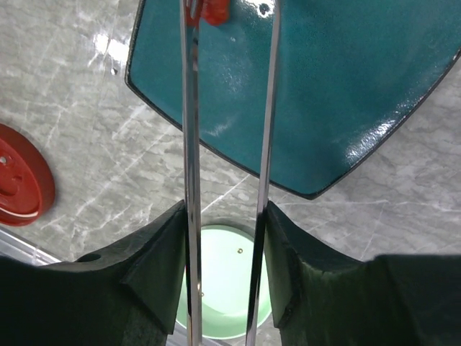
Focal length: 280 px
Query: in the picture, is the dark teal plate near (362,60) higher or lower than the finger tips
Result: higher
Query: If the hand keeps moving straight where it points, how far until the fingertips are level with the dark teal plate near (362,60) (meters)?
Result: 0.085 meters
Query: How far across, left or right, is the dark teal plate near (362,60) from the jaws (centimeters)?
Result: right: 8.4 centimeters
